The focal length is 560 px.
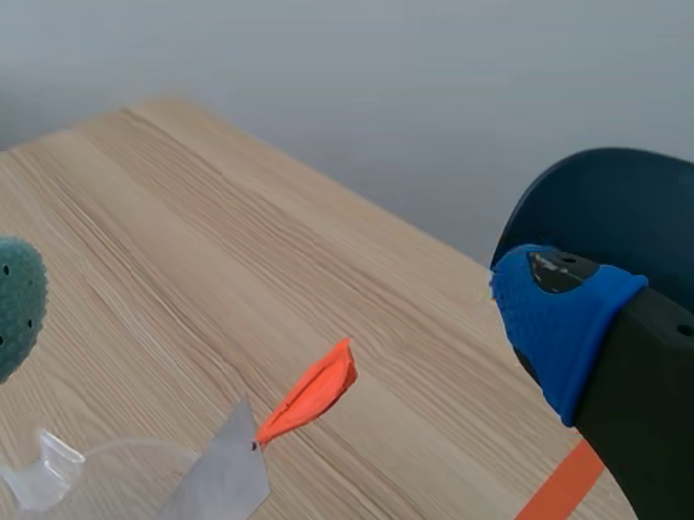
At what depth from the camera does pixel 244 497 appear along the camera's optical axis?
20.8 cm

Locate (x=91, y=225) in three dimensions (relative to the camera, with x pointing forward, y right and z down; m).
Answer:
(0.530, -0.248, -0.033)

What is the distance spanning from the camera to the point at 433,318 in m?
0.43

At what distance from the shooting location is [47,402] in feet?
1.24

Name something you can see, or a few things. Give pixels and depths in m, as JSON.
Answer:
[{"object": "orange tag", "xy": [309, 392], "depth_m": 0.195}, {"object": "dark blue chair", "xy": [656, 217], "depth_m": 0.456}]

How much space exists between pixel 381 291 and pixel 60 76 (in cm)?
60.9

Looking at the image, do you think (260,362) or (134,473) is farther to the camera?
(260,362)

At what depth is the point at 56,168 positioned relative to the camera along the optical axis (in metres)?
0.61

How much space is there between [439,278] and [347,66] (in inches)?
15.28

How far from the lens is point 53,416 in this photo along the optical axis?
0.37m

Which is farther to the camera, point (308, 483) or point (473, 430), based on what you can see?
point (473, 430)

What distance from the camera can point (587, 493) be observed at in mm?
328

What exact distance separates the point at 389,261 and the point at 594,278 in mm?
388

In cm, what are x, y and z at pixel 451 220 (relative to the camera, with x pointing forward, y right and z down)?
(86.5, 15.9, -6.2)

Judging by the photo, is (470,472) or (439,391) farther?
(439,391)

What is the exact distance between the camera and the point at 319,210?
21.30 inches

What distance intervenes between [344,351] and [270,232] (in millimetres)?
338

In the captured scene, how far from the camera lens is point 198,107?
28.15 inches
